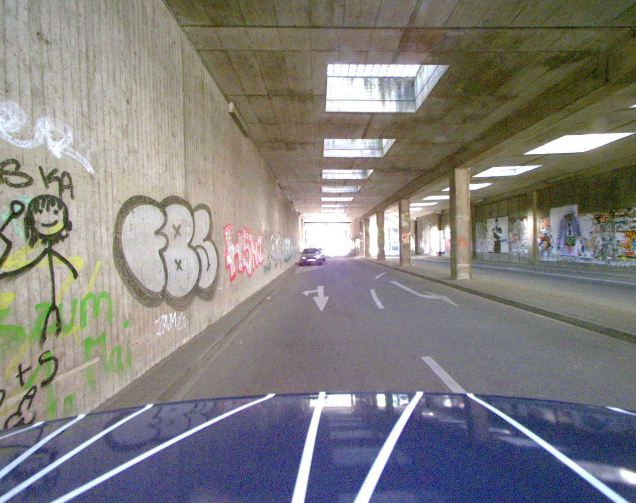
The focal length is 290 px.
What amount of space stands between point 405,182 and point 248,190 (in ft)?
31.4

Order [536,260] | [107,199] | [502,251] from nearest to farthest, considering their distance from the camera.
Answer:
1. [107,199]
2. [536,260]
3. [502,251]

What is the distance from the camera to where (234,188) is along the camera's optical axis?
288 inches

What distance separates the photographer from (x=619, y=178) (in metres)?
12.5

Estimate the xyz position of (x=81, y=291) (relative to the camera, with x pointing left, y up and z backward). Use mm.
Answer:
(2118, -357, -2616)

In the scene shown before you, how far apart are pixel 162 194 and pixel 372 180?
11.9m

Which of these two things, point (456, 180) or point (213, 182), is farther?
point (456, 180)

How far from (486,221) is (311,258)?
14.4 metres

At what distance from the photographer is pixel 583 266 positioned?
14.4 m

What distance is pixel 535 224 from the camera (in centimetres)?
1738

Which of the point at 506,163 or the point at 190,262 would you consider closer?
the point at 190,262

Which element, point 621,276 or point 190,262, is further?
point 621,276

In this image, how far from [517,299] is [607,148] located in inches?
311

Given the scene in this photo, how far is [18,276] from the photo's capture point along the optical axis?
2.06 m

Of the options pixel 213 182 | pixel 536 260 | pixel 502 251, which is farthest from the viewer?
pixel 502 251

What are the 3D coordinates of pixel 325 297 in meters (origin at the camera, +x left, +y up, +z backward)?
(-0.24, -1.49, -9.26)

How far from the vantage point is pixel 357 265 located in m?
21.7

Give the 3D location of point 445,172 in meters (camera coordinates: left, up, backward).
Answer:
(-4.94, 3.08, -11.09)

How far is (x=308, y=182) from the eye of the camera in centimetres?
1477

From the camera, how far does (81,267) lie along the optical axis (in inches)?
102

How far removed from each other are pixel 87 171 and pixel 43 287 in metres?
1.12

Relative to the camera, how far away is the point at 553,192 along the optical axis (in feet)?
53.2

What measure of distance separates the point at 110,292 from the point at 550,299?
904 centimetres
